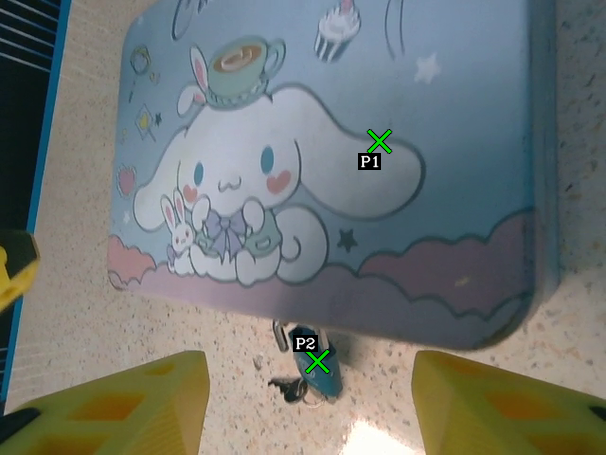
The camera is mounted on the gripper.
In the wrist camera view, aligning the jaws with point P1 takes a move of 16mm to the right and 52mm up.
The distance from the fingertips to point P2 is 61mm.
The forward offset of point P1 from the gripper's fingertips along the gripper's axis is 20mm.
